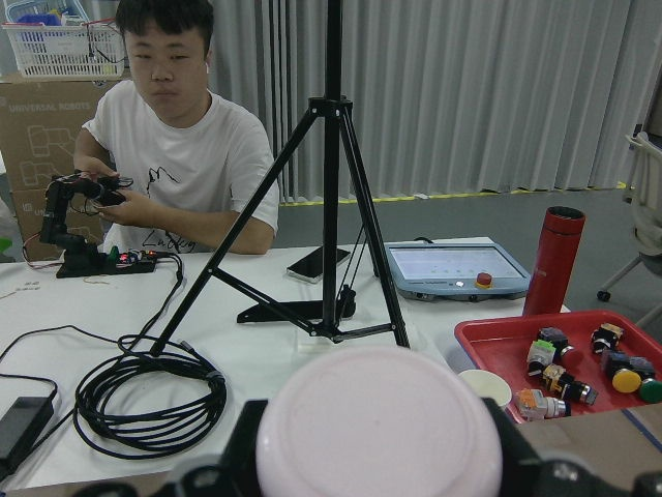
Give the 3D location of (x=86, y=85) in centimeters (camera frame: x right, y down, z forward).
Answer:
(-112.7, -74.5, 219.2)

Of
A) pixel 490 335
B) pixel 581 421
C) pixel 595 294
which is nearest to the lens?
pixel 581 421

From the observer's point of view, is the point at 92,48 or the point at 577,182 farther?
the point at 577,182

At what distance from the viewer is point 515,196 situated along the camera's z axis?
379.2cm

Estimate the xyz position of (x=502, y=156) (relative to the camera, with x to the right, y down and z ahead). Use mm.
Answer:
(1309, -710, 3728)

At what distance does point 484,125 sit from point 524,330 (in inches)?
119.74

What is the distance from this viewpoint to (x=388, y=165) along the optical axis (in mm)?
3597

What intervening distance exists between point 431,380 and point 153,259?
105.5cm

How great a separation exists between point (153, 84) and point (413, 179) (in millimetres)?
2798

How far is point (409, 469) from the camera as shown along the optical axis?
0.106 m

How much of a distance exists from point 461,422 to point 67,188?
116.1 centimetres

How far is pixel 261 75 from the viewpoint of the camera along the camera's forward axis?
123.66 inches

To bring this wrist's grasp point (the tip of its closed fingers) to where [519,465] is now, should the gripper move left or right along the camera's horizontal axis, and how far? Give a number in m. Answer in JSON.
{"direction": "right", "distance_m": 0.033}

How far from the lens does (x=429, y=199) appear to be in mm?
3707

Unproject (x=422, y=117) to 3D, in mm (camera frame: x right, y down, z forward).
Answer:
(647, -947, 3482)

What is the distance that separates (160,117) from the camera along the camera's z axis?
1.210 metres

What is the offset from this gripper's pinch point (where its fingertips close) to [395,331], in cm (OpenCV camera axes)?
(6.8, 4.9, 45.4)

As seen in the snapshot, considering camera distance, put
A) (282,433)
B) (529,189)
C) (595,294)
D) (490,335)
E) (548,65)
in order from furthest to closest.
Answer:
(529,189) → (548,65) → (595,294) → (490,335) → (282,433)

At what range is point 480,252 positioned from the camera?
3.667 ft

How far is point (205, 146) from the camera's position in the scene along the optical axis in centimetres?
123.7

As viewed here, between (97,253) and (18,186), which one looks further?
(18,186)

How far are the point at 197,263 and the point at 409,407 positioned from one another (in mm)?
1041

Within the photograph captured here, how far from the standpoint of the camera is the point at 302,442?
0.113m

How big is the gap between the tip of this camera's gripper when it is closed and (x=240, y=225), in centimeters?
58.3

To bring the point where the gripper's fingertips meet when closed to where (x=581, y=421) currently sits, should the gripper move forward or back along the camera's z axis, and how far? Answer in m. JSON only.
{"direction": "forward", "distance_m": 0.428}

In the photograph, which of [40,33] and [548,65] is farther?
[548,65]

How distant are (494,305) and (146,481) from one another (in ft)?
2.331
